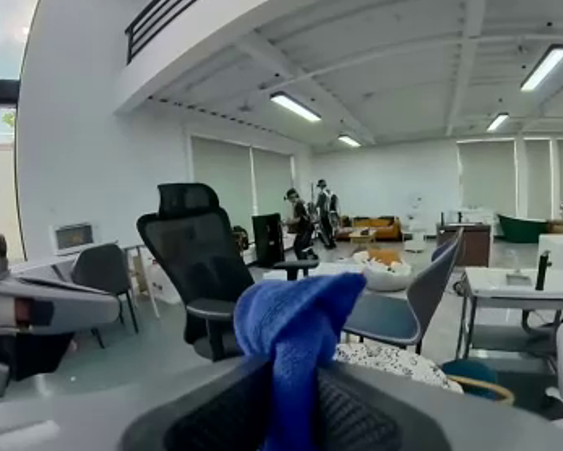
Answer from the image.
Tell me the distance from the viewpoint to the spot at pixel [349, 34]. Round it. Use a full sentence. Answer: The spot at pixel [349, 34] lies at roughly 2.04 m from the camera.
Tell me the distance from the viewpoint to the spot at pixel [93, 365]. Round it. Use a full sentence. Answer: The spot at pixel [93, 365] lies at roughly 1.40 m from the camera.
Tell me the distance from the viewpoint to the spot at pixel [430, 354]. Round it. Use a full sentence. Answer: The spot at pixel [430, 354] lies at roughly 1.48 m from the camera.
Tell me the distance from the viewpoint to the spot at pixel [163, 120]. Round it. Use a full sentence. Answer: The spot at pixel [163, 120] lies at roughly 3.30 m from the camera.
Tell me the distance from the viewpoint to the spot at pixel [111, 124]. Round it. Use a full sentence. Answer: The spot at pixel [111, 124] lies at roughly 2.70 m from the camera.
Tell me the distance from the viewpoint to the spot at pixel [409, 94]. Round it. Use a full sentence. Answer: The spot at pixel [409, 94] lies at roughly 3.36 m from the camera.
